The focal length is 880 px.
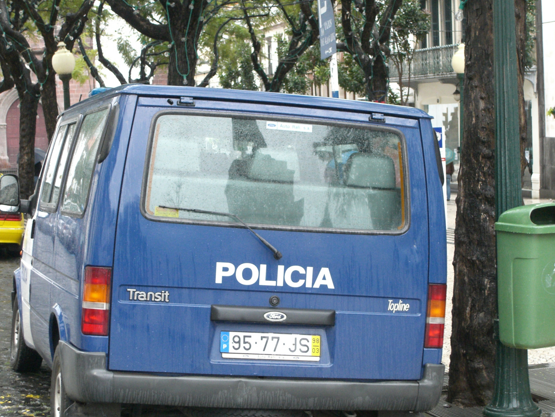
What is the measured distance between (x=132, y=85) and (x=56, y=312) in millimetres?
1292

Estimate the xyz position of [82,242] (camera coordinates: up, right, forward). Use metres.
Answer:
(-0.15, -0.90, 4.03)

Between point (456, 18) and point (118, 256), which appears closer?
point (118, 256)

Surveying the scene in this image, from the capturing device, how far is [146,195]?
13.0ft

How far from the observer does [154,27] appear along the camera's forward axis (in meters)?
15.6

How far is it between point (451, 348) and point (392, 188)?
2255 mm

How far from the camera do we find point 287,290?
407cm

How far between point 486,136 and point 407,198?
164cm

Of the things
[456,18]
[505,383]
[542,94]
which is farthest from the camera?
[542,94]

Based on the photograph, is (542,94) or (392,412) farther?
(542,94)

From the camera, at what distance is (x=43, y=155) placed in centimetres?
2830

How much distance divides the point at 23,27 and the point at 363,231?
84.5 ft

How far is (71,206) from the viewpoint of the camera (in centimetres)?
452

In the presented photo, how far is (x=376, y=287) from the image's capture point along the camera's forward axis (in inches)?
164

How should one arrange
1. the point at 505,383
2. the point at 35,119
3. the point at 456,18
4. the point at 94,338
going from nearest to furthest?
the point at 94,338
the point at 505,383
the point at 456,18
the point at 35,119

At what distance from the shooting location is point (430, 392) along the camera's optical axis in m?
4.21

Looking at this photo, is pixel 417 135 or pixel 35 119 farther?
pixel 35 119

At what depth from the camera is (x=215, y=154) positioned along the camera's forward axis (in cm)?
410

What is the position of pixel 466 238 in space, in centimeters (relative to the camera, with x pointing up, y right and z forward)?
(-20, 124, 576)

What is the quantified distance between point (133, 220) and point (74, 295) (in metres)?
0.48

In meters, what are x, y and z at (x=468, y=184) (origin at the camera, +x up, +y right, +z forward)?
(0.15, 1.26, 5.77)

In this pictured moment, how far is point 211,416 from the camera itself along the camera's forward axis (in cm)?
410

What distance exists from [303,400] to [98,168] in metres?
1.43
